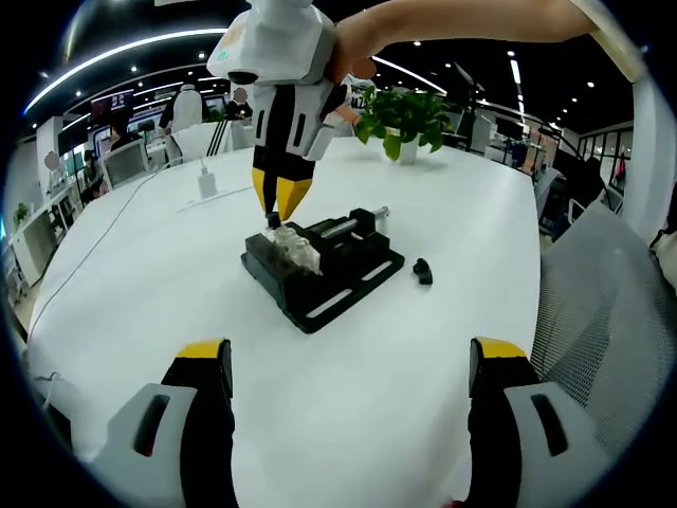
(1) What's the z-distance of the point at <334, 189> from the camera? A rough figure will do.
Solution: 19 inches
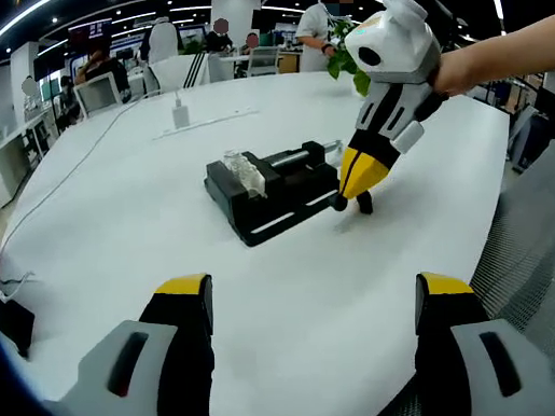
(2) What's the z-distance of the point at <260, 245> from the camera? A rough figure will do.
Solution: 9 inches
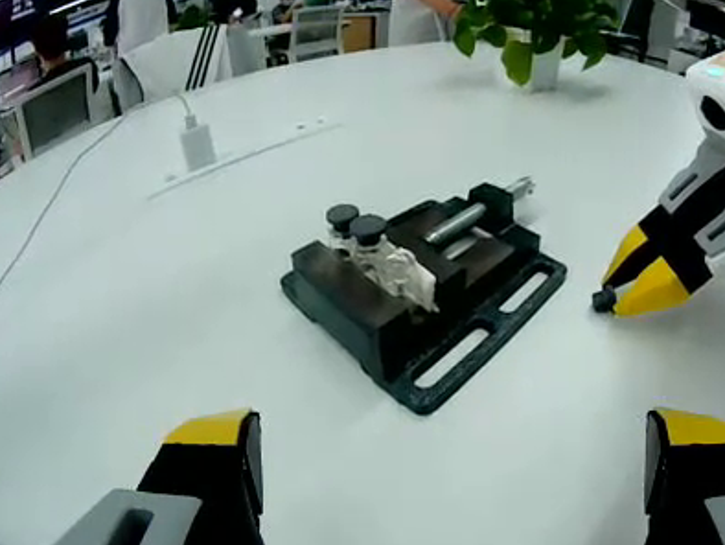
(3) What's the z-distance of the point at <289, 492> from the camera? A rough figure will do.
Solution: 6 inches
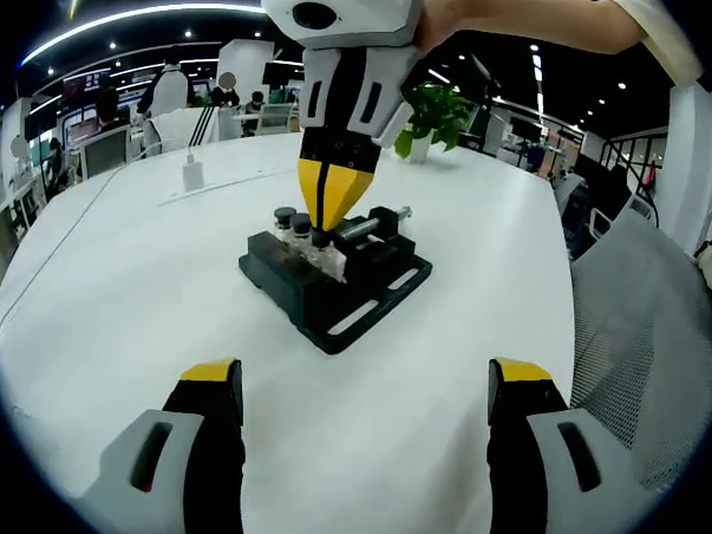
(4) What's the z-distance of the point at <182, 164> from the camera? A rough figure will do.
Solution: 21 inches
